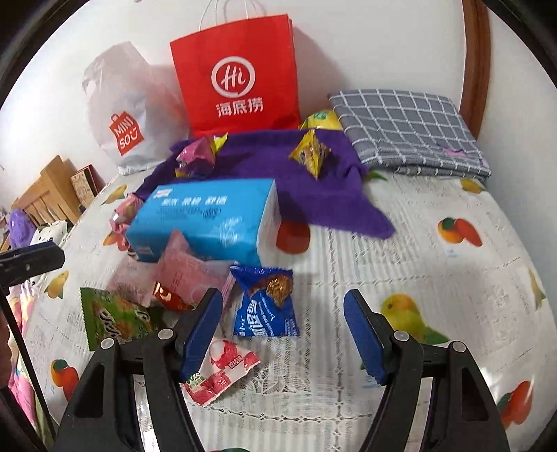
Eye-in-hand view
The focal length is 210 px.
(1) How long would a straight line from the spot at pixel (228,373) to the spot at pixel (109,152) be?
A) 122.9 centimetres
B) 268.5 centimetres
C) 56.3 centimetres
Solution: C) 56.3 centimetres
(2) How long would a straight line from the spot at pixel (454,279) to the spot at pixel (465,199) be?
A) 12.5 centimetres
B) 18.0 centimetres
Solution: B) 18.0 centimetres
(3) How long would a straight line from the spot at pixel (324,299) to the spot at pixel (416,268) be?
A) 10.5 centimetres
B) 21.6 centimetres
Solution: A) 10.5 centimetres
